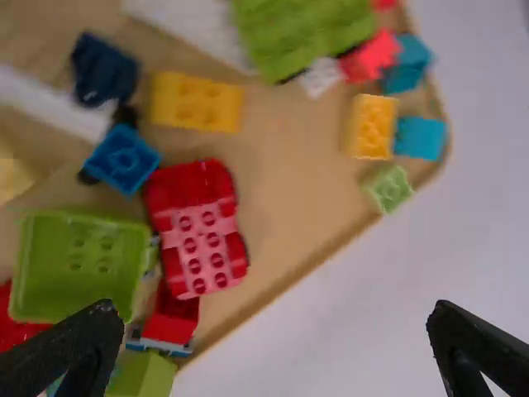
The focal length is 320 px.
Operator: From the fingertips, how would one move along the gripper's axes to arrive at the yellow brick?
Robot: Left by 5.0 cm, then up by 3.9 cm, then forward by 14.8 cm
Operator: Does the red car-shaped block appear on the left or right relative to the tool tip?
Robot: Left
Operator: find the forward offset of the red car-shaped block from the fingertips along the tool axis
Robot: 11.9 cm
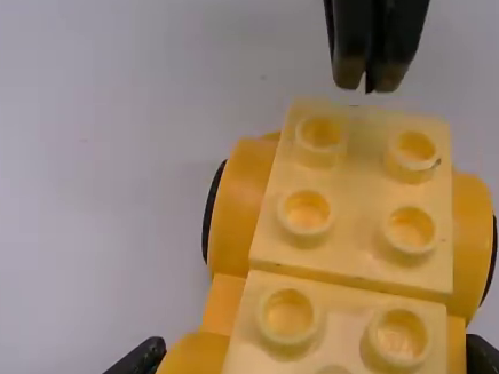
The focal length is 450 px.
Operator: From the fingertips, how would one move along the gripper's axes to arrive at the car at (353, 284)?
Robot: Right by 0.7 cm, then up by 3.0 cm, then back by 1.2 cm
